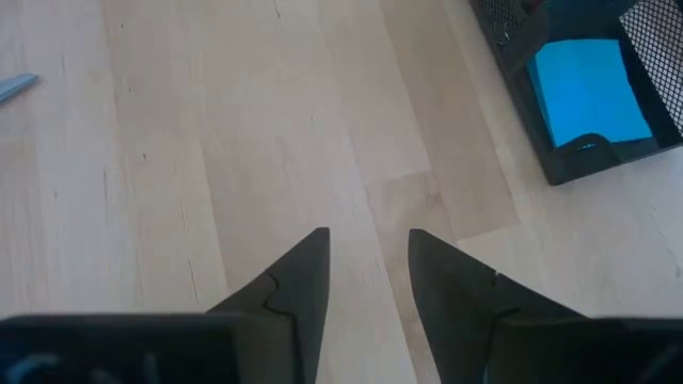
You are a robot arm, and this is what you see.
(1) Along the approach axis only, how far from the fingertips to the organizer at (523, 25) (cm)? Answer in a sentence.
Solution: Along where the gripper points, the separation between its tips and the organizer at (523, 25) is 14.3 centimeters.
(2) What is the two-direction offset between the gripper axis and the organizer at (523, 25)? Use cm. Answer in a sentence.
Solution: To line the gripper up with the organizer at (523, 25) in its own frame, it should move 10.4 centimeters to the right and 7.7 centimeters up.
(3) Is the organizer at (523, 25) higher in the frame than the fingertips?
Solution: Yes.
